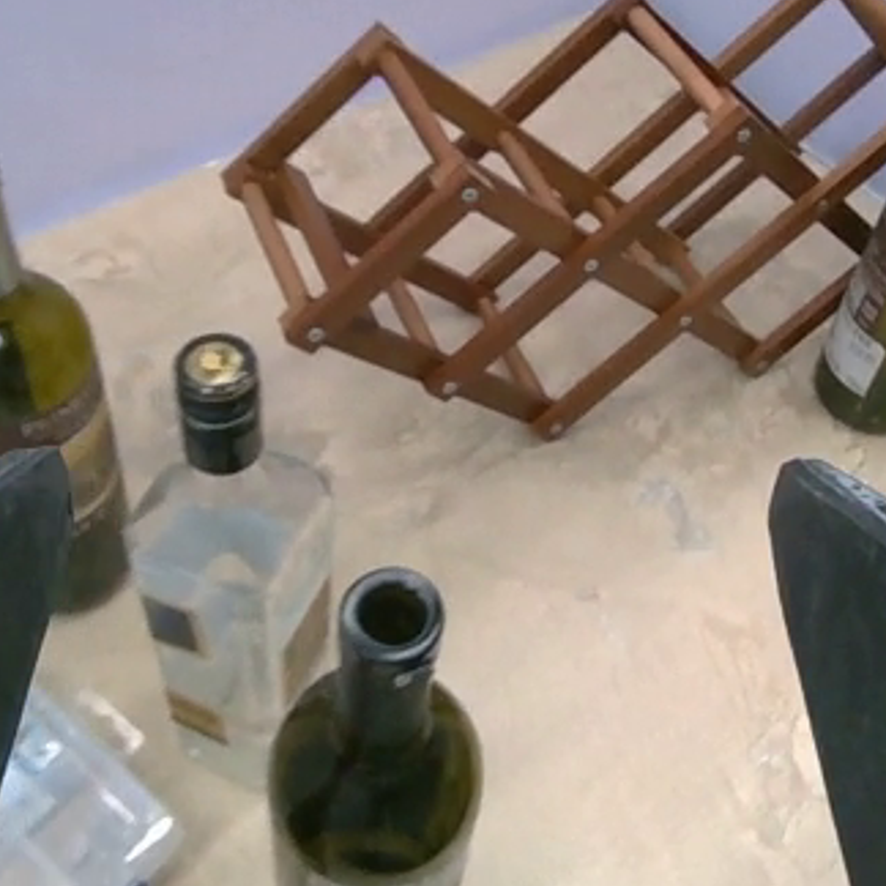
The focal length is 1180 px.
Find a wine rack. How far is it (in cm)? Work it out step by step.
Location: (611, 233)
Edge pixels: (269, 262), (885, 163)
Size in the image = √((885 - 269)² + (262 - 163)²) = 624 px
True size ≈ 35.5 cm
Distance = focal length × true size / size in the image = 1180 × 35.5 / 624 = 67.1 cm
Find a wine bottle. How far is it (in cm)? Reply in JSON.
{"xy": [15, 384], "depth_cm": 50.6}
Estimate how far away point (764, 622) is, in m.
0.665
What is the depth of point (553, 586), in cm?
67.1
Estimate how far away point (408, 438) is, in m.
0.735
